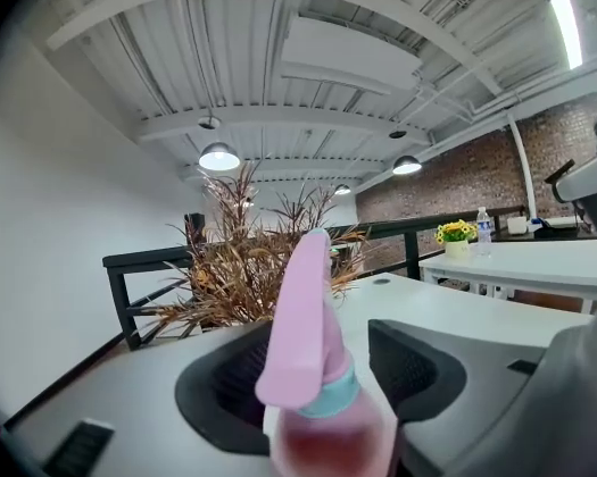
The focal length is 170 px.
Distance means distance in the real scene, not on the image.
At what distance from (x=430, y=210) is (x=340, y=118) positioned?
2849mm

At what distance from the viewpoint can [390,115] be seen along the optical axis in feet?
8.127

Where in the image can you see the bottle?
(315, 391)

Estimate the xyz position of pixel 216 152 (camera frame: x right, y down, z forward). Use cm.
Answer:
(-93.6, -94.9, 175.6)

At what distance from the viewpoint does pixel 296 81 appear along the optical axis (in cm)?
180.9

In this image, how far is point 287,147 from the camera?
11.596ft

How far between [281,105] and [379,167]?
343.0 cm

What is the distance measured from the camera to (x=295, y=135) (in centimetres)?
312.3

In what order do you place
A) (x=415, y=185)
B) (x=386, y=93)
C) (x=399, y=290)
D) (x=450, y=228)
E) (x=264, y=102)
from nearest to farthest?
(x=399, y=290)
(x=450, y=228)
(x=386, y=93)
(x=264, y=102)
(x=415, y=185)

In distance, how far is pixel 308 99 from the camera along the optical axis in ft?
7.112

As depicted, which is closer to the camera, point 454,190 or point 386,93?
point 386,93

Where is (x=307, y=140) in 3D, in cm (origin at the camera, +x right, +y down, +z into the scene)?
(14.5, -206.4, 330.9)

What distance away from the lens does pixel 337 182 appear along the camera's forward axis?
16.000 feet

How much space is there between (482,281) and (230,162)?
8.209 feet

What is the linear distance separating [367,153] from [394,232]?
4107 mm

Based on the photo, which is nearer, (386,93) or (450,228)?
(450,228)

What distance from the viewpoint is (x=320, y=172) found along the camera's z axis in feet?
14.839

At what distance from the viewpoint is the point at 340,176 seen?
473.6cm
